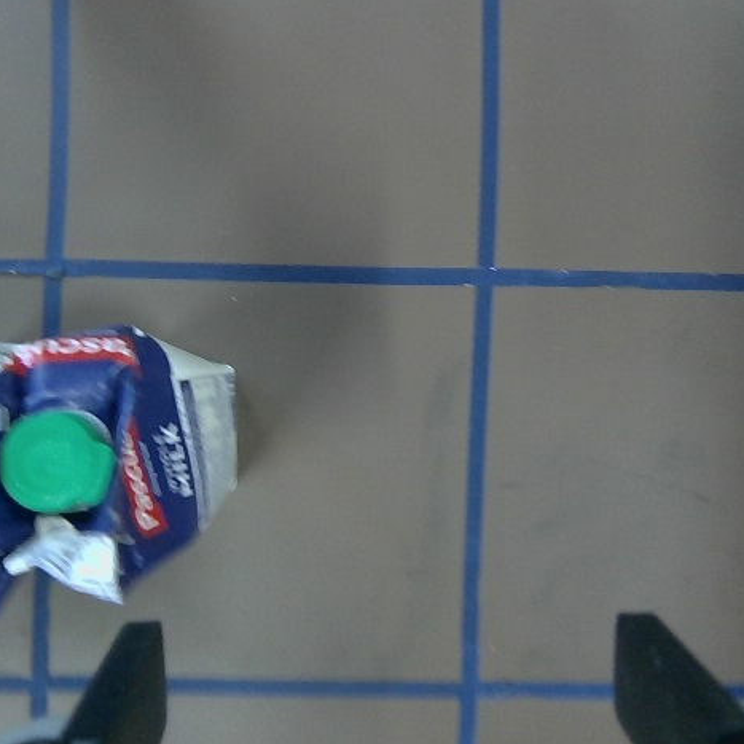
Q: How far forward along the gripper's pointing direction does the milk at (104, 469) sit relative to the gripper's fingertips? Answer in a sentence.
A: Ignoring sideways offset, the milk at (104, 469) is ahead of the fingertips along the approach axis by 6.6 centimeters.
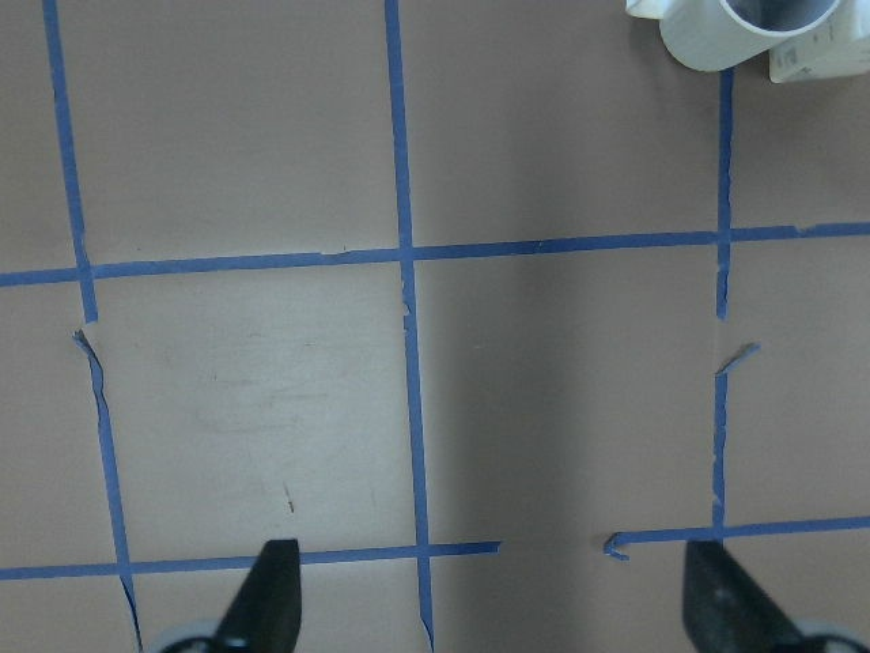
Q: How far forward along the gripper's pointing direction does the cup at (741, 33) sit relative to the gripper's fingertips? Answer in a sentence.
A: Ignoring sideways offset, the cup at (741, 33) is ahead of the fingertips along the approach axis by 23.6 centimeters.
